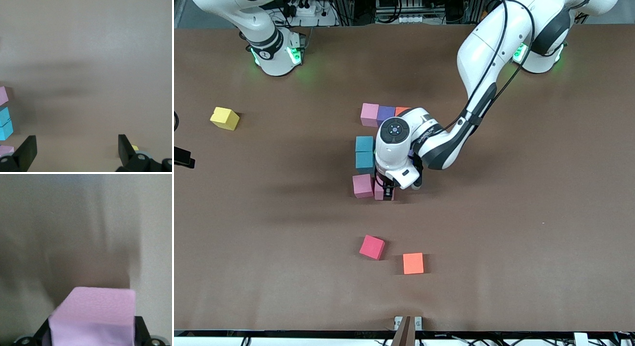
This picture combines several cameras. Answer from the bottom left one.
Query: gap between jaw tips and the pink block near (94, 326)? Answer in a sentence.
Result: The pink block near (94, 326) is located 4.6 cm from the end effector's fingertips.
